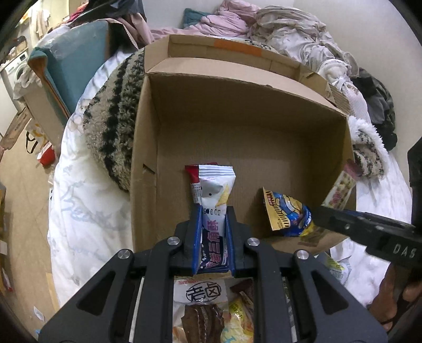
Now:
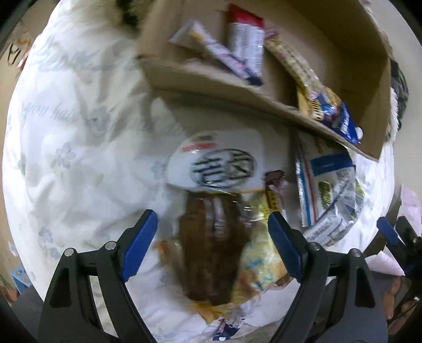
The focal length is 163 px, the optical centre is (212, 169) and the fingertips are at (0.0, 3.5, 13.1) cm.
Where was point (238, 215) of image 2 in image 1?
[215, 315]
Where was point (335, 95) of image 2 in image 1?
[297, 201]
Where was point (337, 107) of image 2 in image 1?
[300, 211]
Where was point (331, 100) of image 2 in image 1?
[294, 207]
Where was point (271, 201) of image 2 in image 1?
[245, 299]
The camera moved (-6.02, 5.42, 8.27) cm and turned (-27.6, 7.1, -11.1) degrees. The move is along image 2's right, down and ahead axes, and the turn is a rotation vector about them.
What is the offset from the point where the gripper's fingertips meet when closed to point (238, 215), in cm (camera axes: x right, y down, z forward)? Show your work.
In image 1: (215, 315)
Lens distortion: too large to triangulate
Depth ≈ 11.0 cm
Right of the camera ≈ 1.8 cm
Down from the camera ≈ 3.3 cm
Offset = (right, down, depth) − fingertips = (1.8, 3.3, 11.0) − (0.0, 3.5, 13.1) = (1.8, -0.2, -2.1) cm
Between the fingers? yes
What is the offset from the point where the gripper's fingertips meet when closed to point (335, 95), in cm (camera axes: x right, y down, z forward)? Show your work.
In image 1: (297, 201)
Lens distortion: too large to triangulate
Depth ≈ 14.5 cm
Right of the camera ≈ 15.5 cm
Down from the camera ≈ -9.3 cm
Offset = (right, down, depth) − fingertips = (15.5, -9.3, 14.5) − (0.0, 3.5, 13.1) = (15.5, -12.8, 1.4) cm
Between the fingers? no
